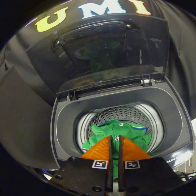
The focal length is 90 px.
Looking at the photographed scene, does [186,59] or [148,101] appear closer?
[148,101]

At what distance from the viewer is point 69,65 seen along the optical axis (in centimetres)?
20.2

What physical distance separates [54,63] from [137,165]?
0.263 meters

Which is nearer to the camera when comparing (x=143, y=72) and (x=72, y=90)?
(x=143, y=72)

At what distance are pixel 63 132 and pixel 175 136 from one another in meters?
0.303

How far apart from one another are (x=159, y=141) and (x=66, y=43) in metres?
0.376

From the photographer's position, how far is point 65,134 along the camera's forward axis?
0.236m

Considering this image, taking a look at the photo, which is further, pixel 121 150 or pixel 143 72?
pixel 143 72

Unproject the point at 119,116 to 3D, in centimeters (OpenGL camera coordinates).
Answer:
(7.1, -7.0, -28.4)

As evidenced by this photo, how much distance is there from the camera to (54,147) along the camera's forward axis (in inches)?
7.46

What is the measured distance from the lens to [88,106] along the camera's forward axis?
0.289 metres

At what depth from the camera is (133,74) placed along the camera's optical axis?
22.5 cm

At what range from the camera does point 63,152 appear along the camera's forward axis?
0.579ft

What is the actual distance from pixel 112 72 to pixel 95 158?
216 mm

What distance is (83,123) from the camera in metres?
0.293

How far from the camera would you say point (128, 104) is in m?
0.281

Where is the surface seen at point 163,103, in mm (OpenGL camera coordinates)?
(185, -17, -205)
